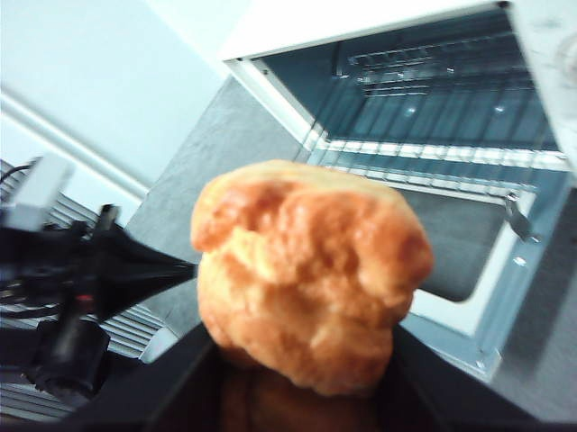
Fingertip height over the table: 24 cm
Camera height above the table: 33 cm
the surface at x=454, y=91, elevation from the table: 3 cm
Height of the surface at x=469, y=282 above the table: 0 cm
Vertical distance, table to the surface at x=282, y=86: 14 cm
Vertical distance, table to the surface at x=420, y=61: 6 cm
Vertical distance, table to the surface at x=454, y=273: 0 cm
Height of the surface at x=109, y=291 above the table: 18 cm
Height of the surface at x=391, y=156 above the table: 4 cm
